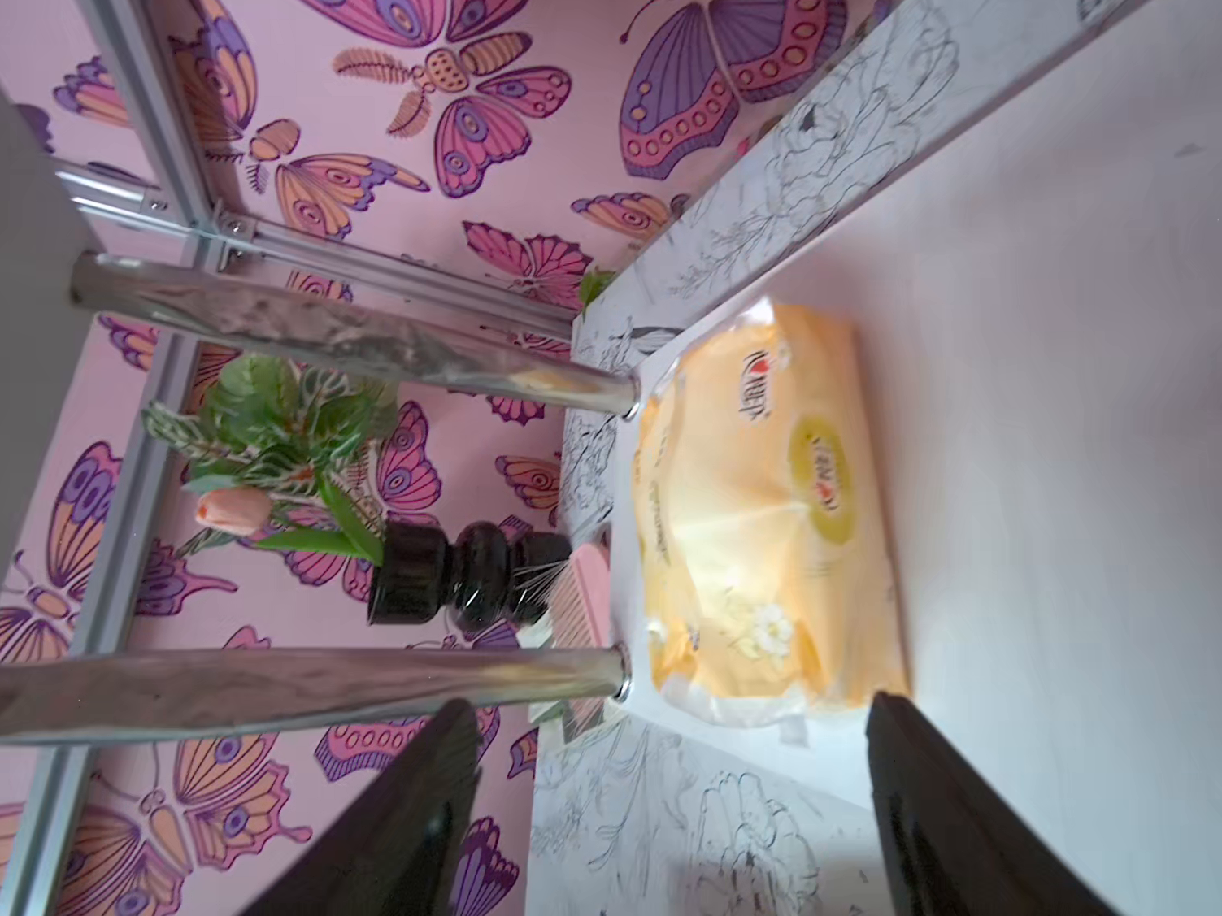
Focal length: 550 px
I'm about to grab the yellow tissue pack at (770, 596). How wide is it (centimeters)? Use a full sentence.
The real width of the yellow tissue pack at (770, 596) is roughly 9.1 cm.

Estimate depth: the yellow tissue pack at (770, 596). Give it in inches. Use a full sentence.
From where the picture was taken, the yellow tissue pack at (770, 596) is about 6.9 in away.

